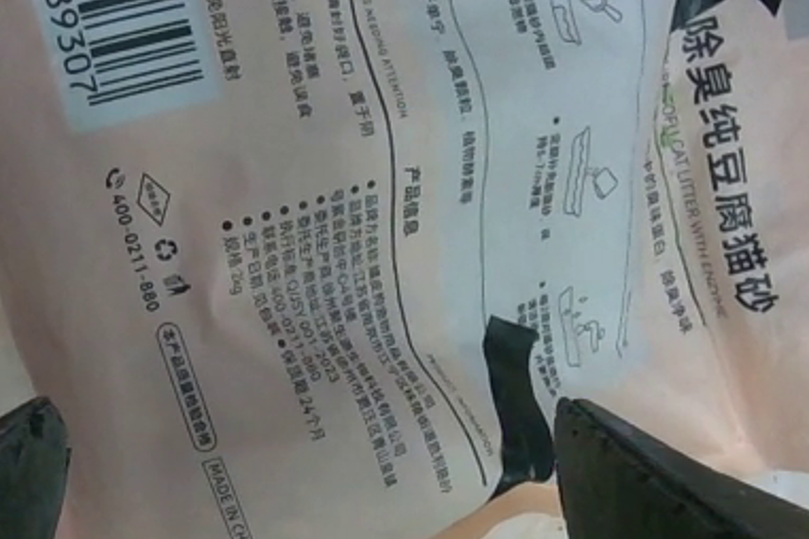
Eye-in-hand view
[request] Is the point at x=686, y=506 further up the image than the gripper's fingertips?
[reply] no
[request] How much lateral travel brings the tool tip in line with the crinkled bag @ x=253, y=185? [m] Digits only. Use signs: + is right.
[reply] -0.012
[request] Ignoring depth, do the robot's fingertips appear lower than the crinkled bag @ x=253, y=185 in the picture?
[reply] yes
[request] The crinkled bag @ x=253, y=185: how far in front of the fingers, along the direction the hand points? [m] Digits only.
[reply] 0.051
